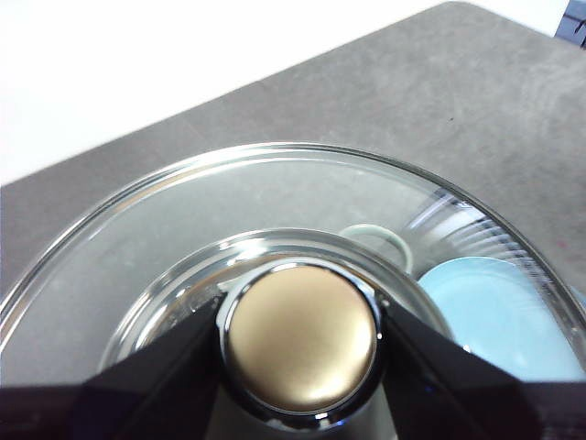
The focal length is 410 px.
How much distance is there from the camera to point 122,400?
72mm

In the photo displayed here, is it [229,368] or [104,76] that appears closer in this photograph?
[229,368]

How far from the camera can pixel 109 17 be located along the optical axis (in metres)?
0.54

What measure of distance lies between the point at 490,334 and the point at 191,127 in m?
0.52

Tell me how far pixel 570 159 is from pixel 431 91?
0.801 ft

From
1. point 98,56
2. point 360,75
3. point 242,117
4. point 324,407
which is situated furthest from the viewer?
point 360,75

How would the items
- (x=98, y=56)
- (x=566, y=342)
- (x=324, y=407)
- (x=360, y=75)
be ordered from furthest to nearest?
(x=360, y=75) → (x=98, y=56) → (x=566, y=342) → (x=324, y=407)

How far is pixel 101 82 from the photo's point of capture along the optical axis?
58.9 centimetres

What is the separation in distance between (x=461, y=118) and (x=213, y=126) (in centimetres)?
39.9

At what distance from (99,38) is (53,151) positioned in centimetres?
17.6

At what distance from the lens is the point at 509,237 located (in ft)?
0.57

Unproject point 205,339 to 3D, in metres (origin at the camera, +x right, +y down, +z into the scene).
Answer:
(-0.024, 0.031, 0.107)

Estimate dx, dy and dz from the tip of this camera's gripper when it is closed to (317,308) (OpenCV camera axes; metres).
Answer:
(0.004, -0.005, -0.030)

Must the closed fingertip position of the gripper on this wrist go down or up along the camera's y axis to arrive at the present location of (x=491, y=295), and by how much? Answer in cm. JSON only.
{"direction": "down", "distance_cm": 5.3}

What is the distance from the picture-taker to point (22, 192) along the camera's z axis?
581 mm

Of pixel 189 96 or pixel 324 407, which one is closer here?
pixel 324 407

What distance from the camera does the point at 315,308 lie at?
0.335ft

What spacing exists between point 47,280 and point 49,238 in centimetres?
41.4

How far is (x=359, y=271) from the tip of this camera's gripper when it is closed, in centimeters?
5.9

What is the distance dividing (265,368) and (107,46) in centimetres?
59.6

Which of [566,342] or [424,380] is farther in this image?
[566,342]

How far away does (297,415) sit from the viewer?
0.300ft

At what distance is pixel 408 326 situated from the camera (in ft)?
0.34

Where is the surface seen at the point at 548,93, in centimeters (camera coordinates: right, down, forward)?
(42.4, -21.7, 71.1)

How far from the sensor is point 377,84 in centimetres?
74.5

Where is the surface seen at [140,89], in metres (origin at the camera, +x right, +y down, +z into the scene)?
(-0.242, -0.199, 0.635)

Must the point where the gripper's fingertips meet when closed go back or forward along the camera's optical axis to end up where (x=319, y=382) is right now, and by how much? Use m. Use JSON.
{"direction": "back", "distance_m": 0.039}
